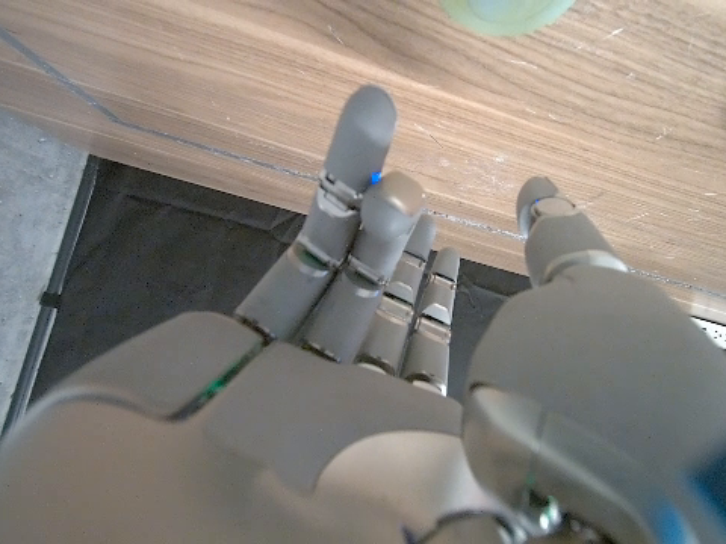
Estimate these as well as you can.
how far away is the surface at (380, 52) from the camera in this shot
I need it in meters. Just the number.
Answer:
0.206
How far is the surface at (392, 77) from me, looking through this camera, in meters? Just the number.
Answer:
0.225
Which one's further back, the surface at (68, 342) or the surface at (498, 56)?
Answer:
surface at (68, 342)
Which is the more faraway one, the surface at (694, 228) or the surface at (554, 151)?
Answer:
surface at (694, 228)
Distance of the surface at (418, 103) from the lens, in meters? Just the number.
Answer:
0.242
Estimate the real-world distance between the surface at (554, 151) and the surface at (694, 228). I need it in meters. Just the number.
Answer:
0.189
